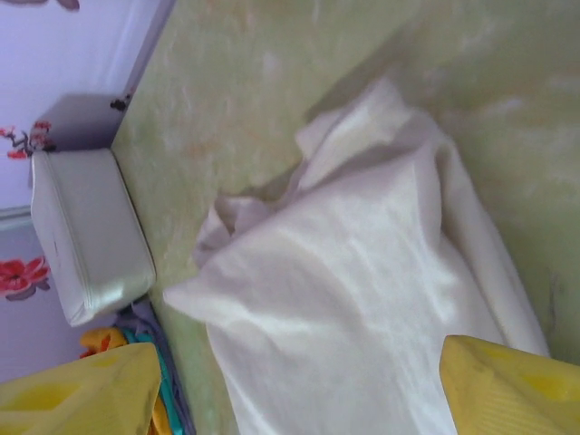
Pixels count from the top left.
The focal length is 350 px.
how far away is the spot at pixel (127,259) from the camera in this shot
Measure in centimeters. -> 47.4
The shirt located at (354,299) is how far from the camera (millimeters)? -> 194
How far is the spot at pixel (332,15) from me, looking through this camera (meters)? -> 0.194
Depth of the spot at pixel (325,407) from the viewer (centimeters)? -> 22.1
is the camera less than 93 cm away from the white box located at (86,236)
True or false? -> true
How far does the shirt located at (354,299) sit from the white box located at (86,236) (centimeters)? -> 40.0
